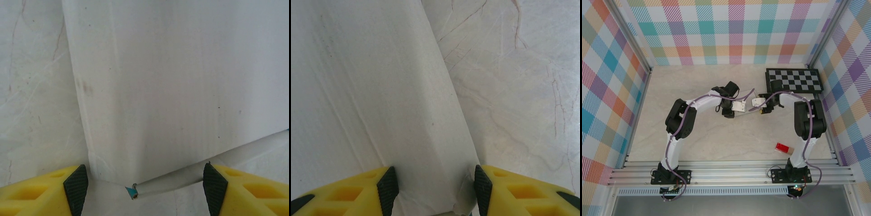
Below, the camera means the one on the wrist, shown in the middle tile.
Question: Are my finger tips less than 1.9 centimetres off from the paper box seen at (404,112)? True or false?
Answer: False.

